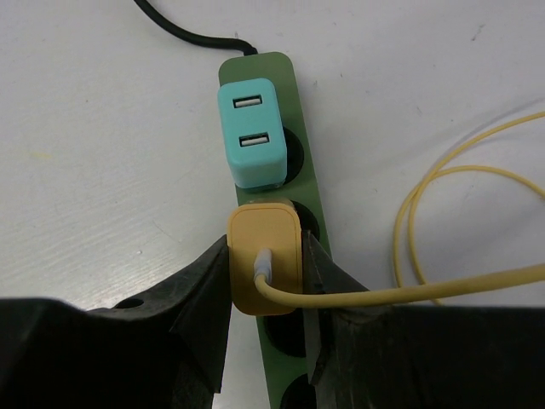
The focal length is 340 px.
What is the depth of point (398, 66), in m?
0.235
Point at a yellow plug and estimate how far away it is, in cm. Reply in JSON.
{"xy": [265, 243], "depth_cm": 13.1}
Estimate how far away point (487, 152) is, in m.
0.226
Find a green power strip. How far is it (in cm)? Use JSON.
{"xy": [256, 67], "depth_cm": 19.4}
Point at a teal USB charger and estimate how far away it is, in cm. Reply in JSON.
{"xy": [251, 131], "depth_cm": 13.6}
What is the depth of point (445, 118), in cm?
22.9
